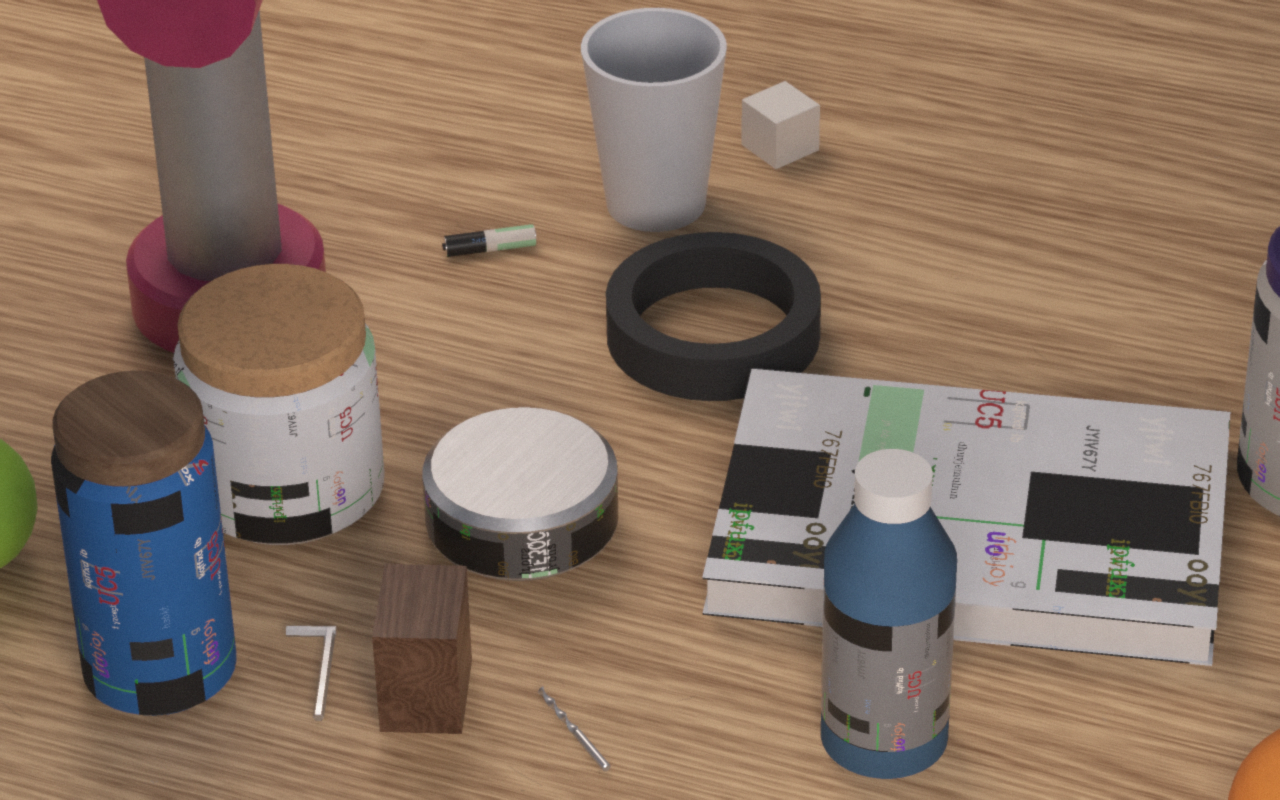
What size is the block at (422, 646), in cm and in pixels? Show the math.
Actual size ≈ 6.9 cm
Edge pixels: (422, 565), (422, 732)
Size in pixels = 732 - 565 = 167 px
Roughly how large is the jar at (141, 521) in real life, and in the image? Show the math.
Actual size ≈ 14.6 cm
Edge pixels: (120, 372), (169, 713)
Size in pixels = √((169 - 120)² + (713 - 372)²) = 345 px
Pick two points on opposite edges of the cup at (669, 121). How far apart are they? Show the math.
Actual size ≈ 6.0 cm
Edge pixels: (591, 111), (715, 127)
Size in pixels = √((715 - 591)² + (127 - 111)²) = 125 px
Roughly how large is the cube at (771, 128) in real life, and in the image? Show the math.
Actual size ≈ 4.3 cm
Edge pixels: (742, 141), (819, 108)
Size in pixels = √((819 - 742)² + (141 - 108)²) = 84 px
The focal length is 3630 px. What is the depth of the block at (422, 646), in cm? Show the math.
Distance = focal length × actual size / size in pixels = 3630 × 6.9 / 167 = 150.0 cm
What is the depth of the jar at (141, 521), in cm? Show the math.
Distance = focal length × actual size / size in pixels = 3630 × 14.6 / 345 = 153.6 cm
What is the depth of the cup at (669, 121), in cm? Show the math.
Distance = focal length × actual size / size in pixels = 3630 × 6.0 / 125 = 174.2 cm
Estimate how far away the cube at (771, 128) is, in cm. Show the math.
Distance = focal length × actual size / size in pixels = 3630 × 4.3 / 84 = 185.8 cm
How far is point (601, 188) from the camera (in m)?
1.801
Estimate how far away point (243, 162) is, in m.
1.649
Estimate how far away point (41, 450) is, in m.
1.643
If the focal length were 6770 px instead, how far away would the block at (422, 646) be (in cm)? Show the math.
Distance = focal length × actual size / size in pixels = 6770 × 6.9 / 167 = 279.7 cm
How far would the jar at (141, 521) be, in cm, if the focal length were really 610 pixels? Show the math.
Distance = focal length × actual size / size in pixels = 610 × 14.6 / 345 = 25.8 cm
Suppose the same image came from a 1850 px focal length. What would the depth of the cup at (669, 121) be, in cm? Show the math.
Distance = focal length × actual size / size in pixels = 1850 × 6.0 / 125 = 88.8 cm
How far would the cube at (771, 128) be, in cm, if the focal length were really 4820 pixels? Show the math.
Distance = focal length × actual size / size in pixels = 4820 × 4.3 / 84 = 246.7 cm
